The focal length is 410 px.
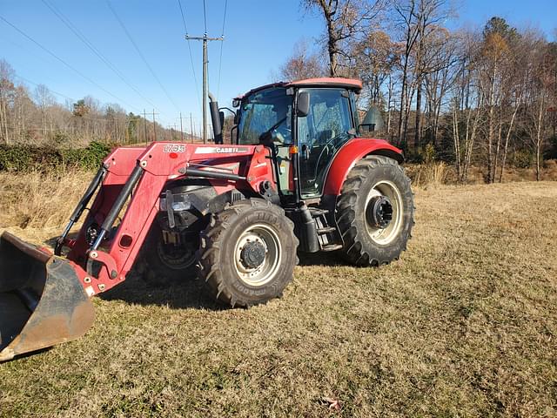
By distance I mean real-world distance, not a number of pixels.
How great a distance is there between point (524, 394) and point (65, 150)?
1511 centimetres

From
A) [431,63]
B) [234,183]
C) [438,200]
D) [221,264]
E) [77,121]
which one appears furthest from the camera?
[77,121]

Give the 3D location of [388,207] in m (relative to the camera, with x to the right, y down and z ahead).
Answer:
(1.45, -0.02, 5.37)

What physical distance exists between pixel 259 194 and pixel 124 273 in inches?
67.9

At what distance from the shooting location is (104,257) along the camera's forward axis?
3.46 meters

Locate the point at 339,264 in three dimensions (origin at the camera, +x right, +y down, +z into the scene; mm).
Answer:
(798, 719, 5320)

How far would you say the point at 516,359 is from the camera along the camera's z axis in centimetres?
296

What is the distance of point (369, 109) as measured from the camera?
5617 mm

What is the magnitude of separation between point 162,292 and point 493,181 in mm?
21639

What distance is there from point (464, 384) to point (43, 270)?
3.33 m

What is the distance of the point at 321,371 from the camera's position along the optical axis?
2.85 metres

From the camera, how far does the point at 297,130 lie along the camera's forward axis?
4.80m

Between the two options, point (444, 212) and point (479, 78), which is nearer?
point (444, 212)

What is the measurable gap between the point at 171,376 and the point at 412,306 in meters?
2.35

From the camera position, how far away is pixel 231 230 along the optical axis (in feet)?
12.2

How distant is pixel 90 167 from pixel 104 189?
11.0 metres

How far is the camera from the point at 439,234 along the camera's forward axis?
263 inches

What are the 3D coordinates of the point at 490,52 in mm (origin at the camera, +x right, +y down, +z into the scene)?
(10872, -8014, 20984)

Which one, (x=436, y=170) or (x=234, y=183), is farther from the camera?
(x=436, y=170)

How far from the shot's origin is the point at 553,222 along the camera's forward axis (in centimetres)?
720

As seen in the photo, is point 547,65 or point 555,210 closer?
point 555,210

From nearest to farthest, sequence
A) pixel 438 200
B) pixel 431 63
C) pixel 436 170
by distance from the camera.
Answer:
1. pixel 438 200
2. pixel 436 170
3. pixel 431 63

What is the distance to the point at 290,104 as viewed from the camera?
15.7 feet
